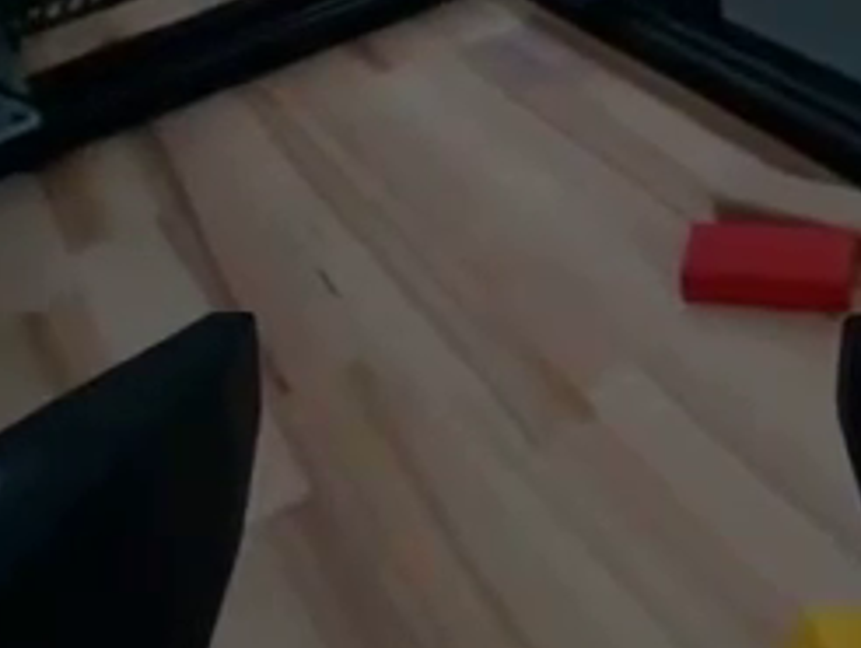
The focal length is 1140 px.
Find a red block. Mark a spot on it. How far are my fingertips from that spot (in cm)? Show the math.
Where the fingertips would meet: at (561, 357), depth ≈ 10.9 cm
Red block: at (757, 264), depth ≈ 41.8 cm
Ahead = object depth - fingertip depth = 41.8 - 10.9 = 30.9 cm
Right of the fingertips ≈ 10.2 cm
Down from the fingertips ≈ 1.9 cm
Straight-line distance = √(ahead² + right² + down²) = √(30.9² + 10.2² + 1.9²) = 32.6 cm
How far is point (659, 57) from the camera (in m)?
0.577
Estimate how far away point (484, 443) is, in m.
0.387
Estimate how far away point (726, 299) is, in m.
0.423
